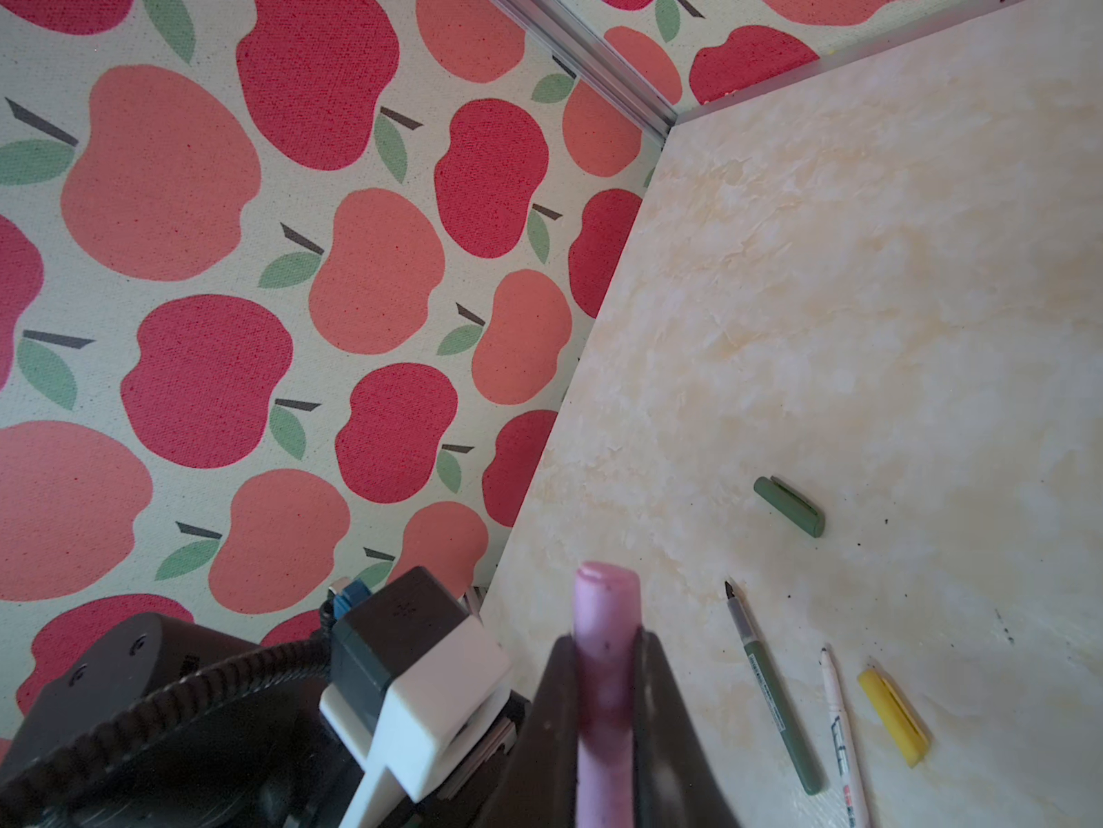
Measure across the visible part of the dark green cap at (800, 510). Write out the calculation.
Real size ~ 5.6 cm
Endpoints: (758, 478), (824, 529)
Size in pixels = sqrt((824 - 758)**2 + (529 - 478)**2) = 83 px
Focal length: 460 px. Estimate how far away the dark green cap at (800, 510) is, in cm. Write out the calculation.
Distance from the camera = focal length * real size / size in pixels = 460 * 5.6 / 83 = 31.0 cm
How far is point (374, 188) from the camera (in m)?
0.546
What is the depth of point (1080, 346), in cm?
23.7
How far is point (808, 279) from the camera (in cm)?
38.4
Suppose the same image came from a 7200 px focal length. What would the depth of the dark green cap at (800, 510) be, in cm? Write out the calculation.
Distance from the camera = focal length * real size / size in pixels = 7200 * 5.6 / 83 = 485.8 cm
